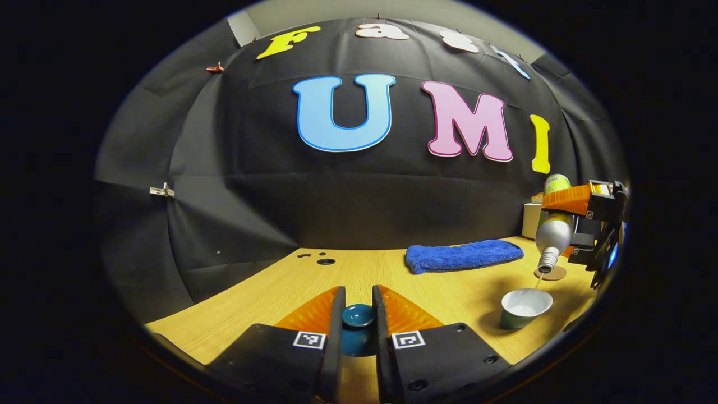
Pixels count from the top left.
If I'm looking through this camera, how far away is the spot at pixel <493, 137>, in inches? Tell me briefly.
Relative to the camera, the spot at pixel <493, 137> sits at a depth of 18.0 in.
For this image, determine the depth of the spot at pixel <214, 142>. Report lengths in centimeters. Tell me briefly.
From the viewpoint of this photo, the spot at pixel <214, 142> is 46.6 cm away.
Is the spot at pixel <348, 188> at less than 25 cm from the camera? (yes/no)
no
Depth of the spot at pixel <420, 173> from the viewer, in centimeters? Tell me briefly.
The z-distance from the camera to the spot at pixel <420, 173> is 52.2 cm.
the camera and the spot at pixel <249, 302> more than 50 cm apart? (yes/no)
no
